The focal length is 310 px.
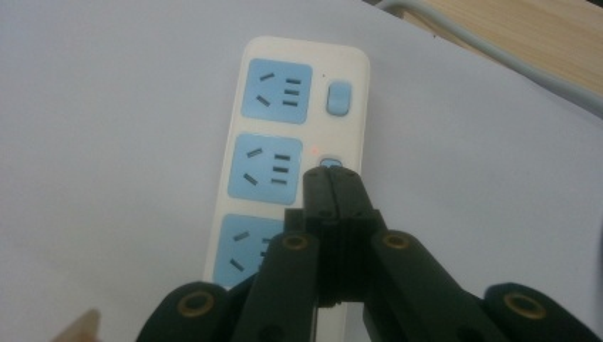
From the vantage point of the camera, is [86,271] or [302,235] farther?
[86,271]

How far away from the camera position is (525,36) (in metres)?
0.228

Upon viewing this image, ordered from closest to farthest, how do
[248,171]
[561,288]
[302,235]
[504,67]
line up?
[302,235], [248,171], [561,288], [504,67]

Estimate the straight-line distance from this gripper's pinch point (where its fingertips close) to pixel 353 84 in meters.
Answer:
0.079

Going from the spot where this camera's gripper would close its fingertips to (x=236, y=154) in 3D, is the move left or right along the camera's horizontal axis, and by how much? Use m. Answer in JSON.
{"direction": "left", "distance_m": 0.042}

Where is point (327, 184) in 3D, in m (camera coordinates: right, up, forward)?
(0.009, -0.005, 0.106)

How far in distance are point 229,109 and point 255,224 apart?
3.14 inches

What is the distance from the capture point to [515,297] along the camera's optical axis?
0.187ft

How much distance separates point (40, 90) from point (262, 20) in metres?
0.147

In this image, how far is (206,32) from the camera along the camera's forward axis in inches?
7.93

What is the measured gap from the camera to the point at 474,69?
203mm

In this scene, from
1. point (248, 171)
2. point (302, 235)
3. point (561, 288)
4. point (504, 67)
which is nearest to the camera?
point (302, 235)

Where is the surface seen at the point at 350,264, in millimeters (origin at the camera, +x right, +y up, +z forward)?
(13, -25, 82)

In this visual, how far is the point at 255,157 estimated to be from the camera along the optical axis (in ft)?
0.521

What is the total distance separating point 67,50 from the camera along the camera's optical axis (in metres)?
0.197

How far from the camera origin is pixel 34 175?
0.602ft

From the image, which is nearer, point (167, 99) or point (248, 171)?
point (248, 171)

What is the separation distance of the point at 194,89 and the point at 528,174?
0.217m

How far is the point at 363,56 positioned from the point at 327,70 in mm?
22

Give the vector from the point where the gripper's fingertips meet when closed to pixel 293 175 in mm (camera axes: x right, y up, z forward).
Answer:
(-13, 4, 46)

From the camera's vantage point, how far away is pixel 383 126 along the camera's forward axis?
19.4 centimetres

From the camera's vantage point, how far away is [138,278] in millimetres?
175

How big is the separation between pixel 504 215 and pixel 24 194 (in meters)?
0.287

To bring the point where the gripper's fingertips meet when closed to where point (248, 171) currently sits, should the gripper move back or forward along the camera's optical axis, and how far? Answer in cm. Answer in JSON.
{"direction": "forward", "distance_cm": 4.5}

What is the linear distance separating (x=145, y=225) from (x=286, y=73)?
11.9cm

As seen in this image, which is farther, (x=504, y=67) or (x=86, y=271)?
(x=504, y=67)

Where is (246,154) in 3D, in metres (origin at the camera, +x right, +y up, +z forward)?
(-0.028, 0.008, 0.159)
